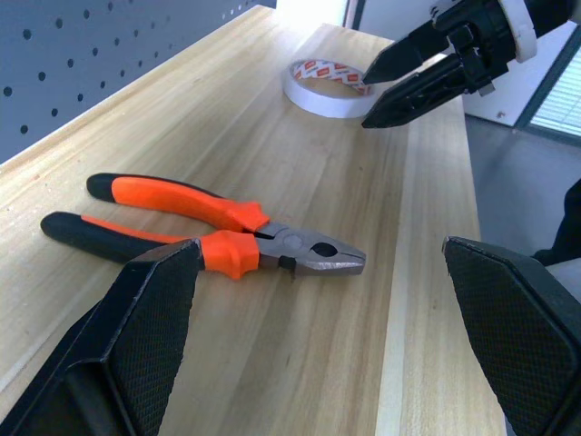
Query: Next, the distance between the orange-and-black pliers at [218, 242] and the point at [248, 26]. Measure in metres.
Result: 0.384 m
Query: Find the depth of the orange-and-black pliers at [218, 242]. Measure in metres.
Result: 0.168 m
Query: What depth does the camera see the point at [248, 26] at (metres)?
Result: 0.452 m
